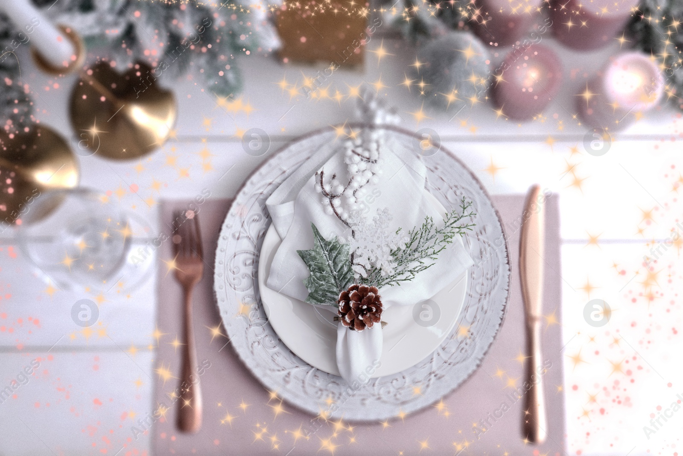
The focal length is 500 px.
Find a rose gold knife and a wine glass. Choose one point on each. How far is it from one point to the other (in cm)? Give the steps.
Rose gold knife: pixel (533, 312), depth ≈ 45.5 cm
Wine glass: pixel (85, 240), depth ≈ 45.5 cm
Gap across the image ≈ 41.4 cm
Depth gap = 45.5 − 45.5 = 0.0 cm
Total distance = √(gap across the image² + depth gap²) = √(41.4² + 0.0²) = 41.4 cm
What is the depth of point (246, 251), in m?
0.443
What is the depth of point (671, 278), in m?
0.477
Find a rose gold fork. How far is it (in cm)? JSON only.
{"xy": [187, 282], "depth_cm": 45.4}
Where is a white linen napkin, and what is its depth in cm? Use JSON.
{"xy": [380, 197], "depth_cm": 43.3}
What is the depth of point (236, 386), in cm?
45.0
